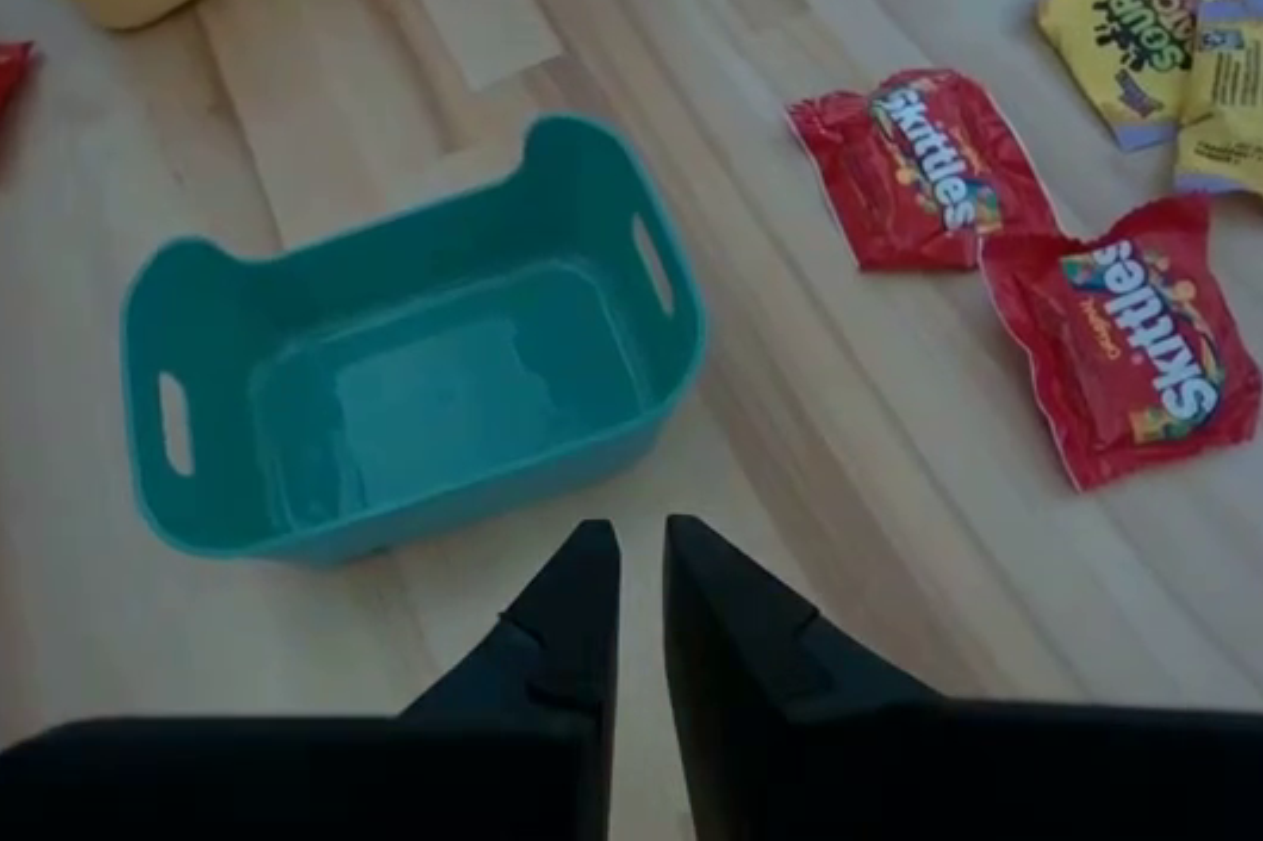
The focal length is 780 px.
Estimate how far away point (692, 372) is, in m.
0.189
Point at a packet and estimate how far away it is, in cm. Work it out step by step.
Pixel: (1106, 303)
Edges: (1096, 239), (1162, 461)
Size in the image = √((1162 − 1096)² + (461 − 239)²) = 232 px
True size ≈ 6.8 cm
Distance = focal length × true size / size in the image = 780 × 6.8 / 232 = 22.9 cm
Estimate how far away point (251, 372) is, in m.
0.266
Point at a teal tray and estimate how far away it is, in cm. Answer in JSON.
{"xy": [430, 368], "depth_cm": 26.6}
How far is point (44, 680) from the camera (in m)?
0.245
